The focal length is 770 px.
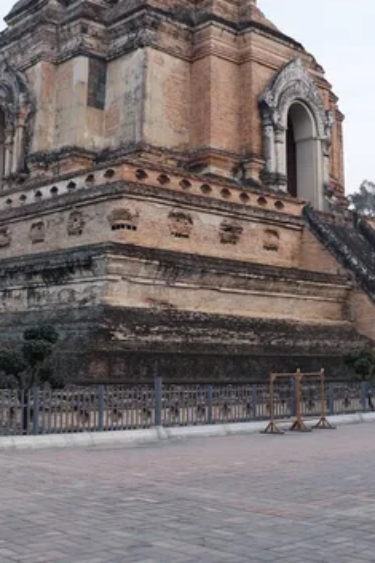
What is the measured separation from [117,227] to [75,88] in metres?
7.66

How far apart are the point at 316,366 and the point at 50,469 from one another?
9.22 metres

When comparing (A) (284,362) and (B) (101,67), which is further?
(B) (101,67)

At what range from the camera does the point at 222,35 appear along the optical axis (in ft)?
75.2

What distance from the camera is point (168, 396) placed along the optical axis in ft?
42.4

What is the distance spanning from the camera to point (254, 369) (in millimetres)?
15706

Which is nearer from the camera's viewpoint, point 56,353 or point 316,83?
point 56,353

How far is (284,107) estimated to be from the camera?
23.4 metres

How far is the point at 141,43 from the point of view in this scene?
2161cm

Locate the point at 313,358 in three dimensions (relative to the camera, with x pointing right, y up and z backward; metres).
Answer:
(2.79, -1.68, -17.23)

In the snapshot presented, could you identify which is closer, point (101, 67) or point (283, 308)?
point (283, 308)

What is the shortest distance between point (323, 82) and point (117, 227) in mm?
12498

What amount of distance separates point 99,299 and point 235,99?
10257 millimetres

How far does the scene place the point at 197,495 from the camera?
7601 millimetres

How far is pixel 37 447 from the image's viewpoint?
11064 mm

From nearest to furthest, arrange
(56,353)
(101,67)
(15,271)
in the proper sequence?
(56,353)
(15,271)
(101,67)

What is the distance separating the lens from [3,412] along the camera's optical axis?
11.3m

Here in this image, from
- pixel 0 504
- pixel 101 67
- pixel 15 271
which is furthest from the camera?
pixel 101 67

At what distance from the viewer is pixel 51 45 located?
2335cm

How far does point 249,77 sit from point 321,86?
3789 mm

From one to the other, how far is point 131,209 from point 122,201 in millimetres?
286

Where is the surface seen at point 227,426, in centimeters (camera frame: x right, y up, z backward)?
(68, -243, -1324)

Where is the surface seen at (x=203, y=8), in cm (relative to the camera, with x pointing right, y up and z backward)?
(49, 842, -2321)
